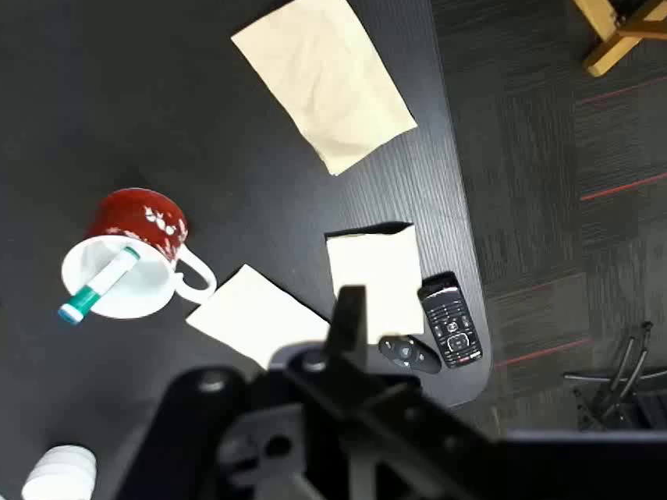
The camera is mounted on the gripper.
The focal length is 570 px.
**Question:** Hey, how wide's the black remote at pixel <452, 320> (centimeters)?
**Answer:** Around 5.8 centimeters, I'd say.

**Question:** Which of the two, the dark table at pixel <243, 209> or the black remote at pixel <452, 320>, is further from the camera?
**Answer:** The black remote is farther.

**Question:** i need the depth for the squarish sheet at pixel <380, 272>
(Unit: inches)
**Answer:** About 27.5 inches from the camera.

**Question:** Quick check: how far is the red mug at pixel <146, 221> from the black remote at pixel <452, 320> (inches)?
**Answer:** I get 15.1 inches.

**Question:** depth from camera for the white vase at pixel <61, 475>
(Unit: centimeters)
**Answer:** 70.7 centimeters, roughly.

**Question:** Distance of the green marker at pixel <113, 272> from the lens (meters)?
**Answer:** I'd estimate 0.543 meters.

